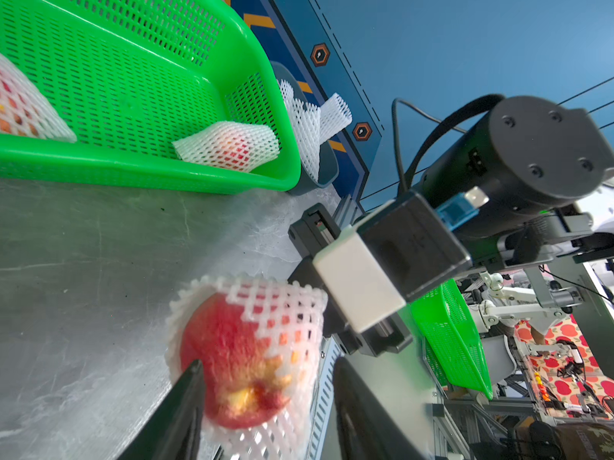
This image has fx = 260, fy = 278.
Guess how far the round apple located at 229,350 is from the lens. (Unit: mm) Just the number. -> 101
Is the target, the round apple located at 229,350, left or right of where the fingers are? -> left
